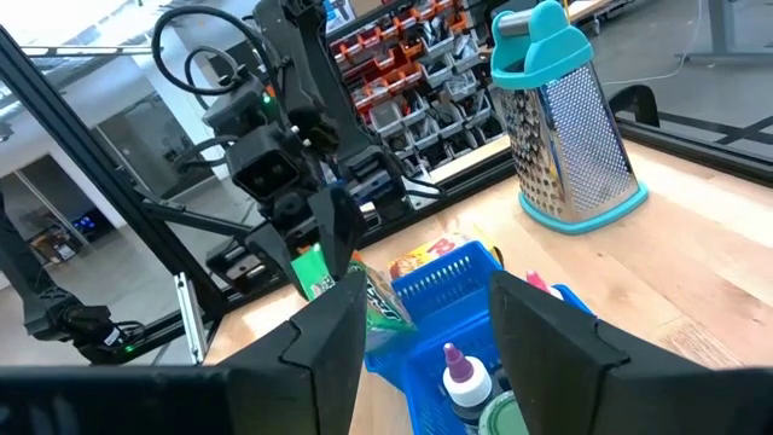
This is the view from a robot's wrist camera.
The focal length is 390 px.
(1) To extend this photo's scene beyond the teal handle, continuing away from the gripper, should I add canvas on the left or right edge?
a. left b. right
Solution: b
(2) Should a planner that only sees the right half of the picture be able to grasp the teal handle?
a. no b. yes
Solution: b
